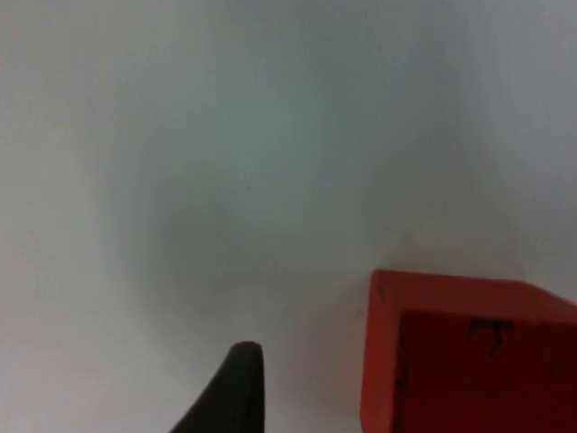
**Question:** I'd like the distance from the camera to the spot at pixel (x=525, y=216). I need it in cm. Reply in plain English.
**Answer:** Seen from the camera, the spot at pixel (x=525, y=216) lies at a depth of 17.3cm.

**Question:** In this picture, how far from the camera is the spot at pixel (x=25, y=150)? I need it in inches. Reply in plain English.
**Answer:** From the lens, the spot at pixel (x=25, y=150) is about 6.7in away.

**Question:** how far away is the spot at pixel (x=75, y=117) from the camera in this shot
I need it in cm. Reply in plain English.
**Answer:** The spot at pixel (x=75, y=117) appears at a camera distance of 17.0cm.

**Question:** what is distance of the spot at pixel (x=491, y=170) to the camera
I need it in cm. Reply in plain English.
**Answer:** From the viewpoint of this photo, the spot at pixel (x=491, y=170) is 16.9cm away.

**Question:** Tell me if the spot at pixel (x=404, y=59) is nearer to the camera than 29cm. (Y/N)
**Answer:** Y.

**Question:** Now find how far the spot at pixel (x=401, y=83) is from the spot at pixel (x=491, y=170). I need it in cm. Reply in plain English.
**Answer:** The vector from the spot at pixel (x=491, y=170) to the spot at pixel (x=401, y=83) has a length of 3.8cm.

